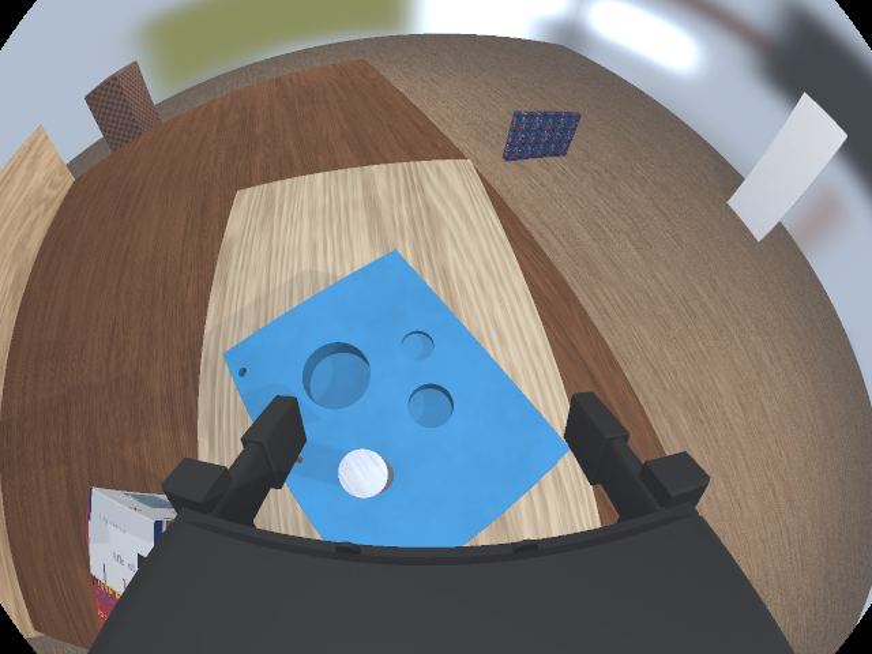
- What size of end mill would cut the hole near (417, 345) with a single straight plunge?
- 23 millimeters
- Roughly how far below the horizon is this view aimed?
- 63°
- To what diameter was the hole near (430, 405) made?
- 30 millimeters
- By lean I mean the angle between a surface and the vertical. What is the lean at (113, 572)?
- 90°
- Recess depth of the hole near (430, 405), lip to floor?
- 12 millimeters
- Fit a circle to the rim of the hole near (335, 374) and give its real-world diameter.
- 48 millimeters
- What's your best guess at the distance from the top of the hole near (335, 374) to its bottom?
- 19 millimeters
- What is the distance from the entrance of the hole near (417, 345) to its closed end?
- 5 millimeters
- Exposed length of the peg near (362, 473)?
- 52 millimeters
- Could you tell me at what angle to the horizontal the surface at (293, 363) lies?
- 0°
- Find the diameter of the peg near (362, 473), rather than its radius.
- 23 millimeters
